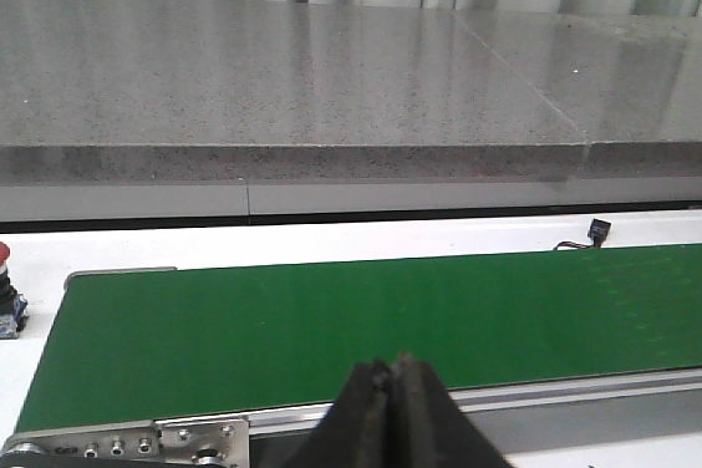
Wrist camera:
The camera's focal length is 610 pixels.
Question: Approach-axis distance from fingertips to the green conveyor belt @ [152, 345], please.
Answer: 26.9 cm ahead.

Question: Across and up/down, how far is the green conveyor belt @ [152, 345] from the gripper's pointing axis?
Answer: The gripper should go 15.3 cm left and 12.2 cm down.

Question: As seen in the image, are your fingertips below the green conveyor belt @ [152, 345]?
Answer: Yes.

